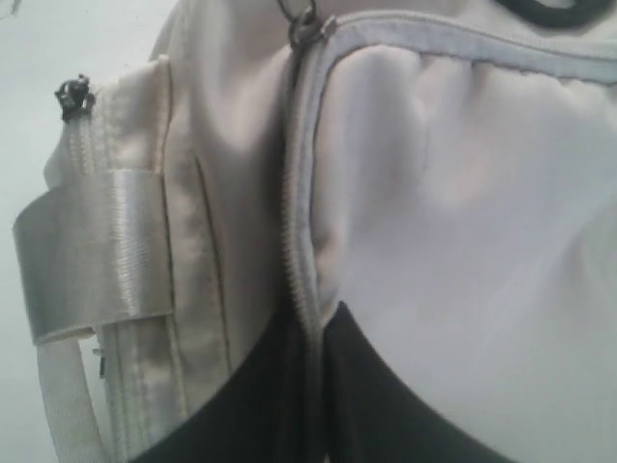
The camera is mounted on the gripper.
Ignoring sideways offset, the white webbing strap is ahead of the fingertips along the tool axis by 0.01 metres.
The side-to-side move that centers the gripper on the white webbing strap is 0.05 metres left.
